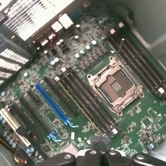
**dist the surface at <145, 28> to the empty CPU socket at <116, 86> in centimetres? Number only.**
11.4

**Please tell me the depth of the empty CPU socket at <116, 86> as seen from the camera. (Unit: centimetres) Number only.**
30.3

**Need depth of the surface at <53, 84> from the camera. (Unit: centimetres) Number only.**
30.9

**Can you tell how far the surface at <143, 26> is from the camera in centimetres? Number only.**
27.1

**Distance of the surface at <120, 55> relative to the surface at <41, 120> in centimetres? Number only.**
19.9

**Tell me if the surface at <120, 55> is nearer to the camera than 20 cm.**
No

